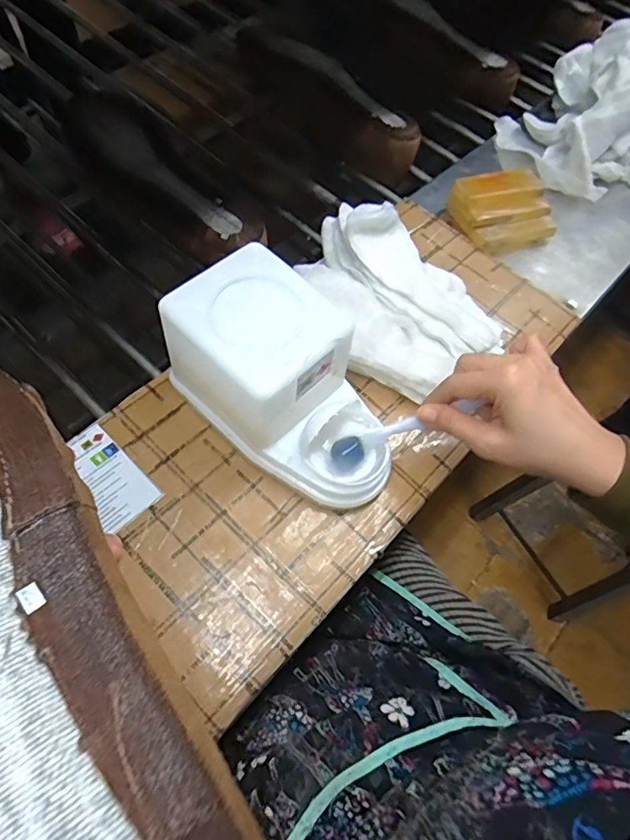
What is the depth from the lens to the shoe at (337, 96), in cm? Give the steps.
Edges: (237, 33), (410, 169)
True size across the view: about 28.6 cm
Apparent size = sqrt((410 - 237)^2 + (169 - 33)^2) = 220 px
Focal length: about 520 px
Distance = focal length * true size / apparent size = 520 * 28.6 / 220 = 67.6 cm
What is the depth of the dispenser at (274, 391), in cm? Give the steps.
Edges: (181, 285), (384, 488)
True size across the view: about 21.6 cm
Apparent size = sqrt((384 - 181)^2 + (488 - 285)^2) = 287 px
Distance = focal length * true size / apparent size = 520 * 21.6 / 287 = 39.1 cm
